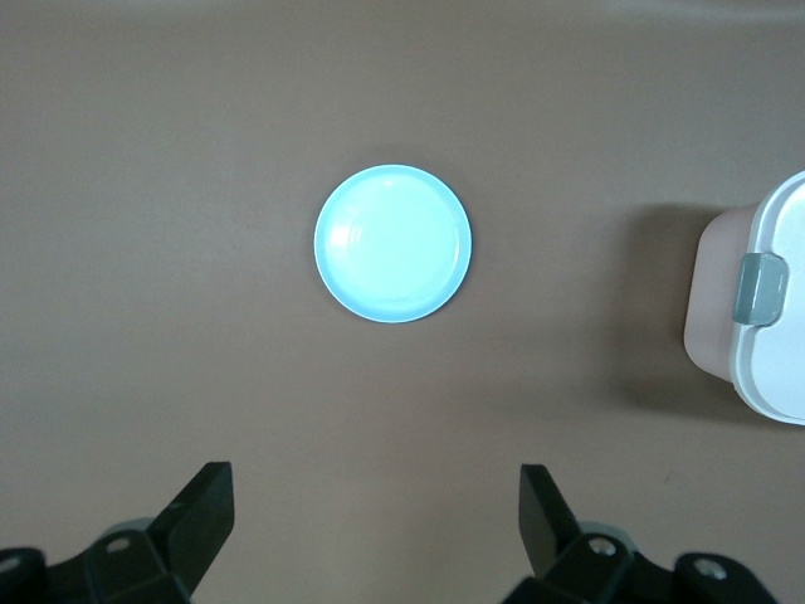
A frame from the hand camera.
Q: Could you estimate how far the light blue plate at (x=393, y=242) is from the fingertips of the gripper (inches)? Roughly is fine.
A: roughly 18 inches
